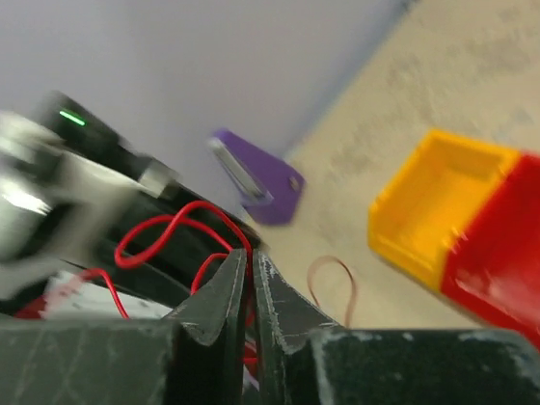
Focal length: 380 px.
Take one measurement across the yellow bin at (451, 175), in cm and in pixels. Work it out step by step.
Real span ≈ 18.4 cm
Edge pixels: (394, 263), (471, 139)
Apparent span = sqrt((471 - 394)^2 + (263 - 139)^2) = 146 px
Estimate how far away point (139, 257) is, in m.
0.205
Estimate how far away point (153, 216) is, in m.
0.205
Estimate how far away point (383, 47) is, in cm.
79.1
